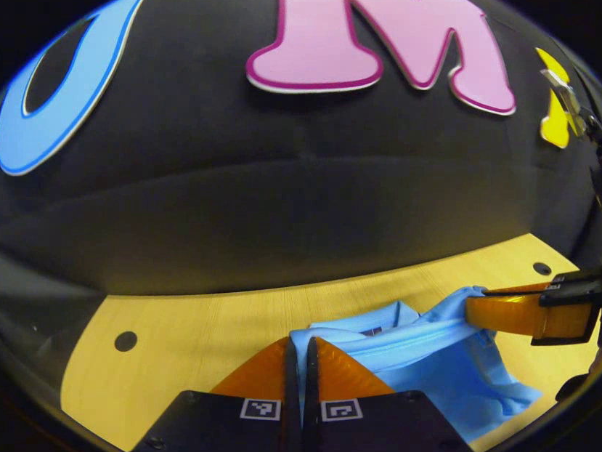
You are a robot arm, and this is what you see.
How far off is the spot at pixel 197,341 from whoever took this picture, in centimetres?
27.8 cm.

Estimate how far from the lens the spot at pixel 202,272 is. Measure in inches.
12.3 in.

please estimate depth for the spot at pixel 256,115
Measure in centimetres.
17.8 cm.

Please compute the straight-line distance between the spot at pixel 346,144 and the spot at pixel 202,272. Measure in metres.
0.272 m.

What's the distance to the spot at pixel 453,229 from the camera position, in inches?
12.4 in.

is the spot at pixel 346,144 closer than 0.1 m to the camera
Nope.

